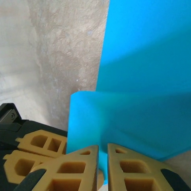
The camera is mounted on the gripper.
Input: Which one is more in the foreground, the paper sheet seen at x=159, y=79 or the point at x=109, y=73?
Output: The paper sheet seen at x=159, y=79 is closer to the camera.
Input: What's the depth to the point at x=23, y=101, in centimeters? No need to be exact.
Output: I'd say 26 centimeters.
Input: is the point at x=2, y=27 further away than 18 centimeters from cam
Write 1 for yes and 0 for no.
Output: 1
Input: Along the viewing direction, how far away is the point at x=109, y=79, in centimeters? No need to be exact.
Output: Somewhere near 8 centimeters.
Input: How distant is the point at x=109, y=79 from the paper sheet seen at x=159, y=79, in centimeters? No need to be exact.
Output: I'd say 3 centimeters.
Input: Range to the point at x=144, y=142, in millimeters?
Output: Somewhere near 72 millimeters.
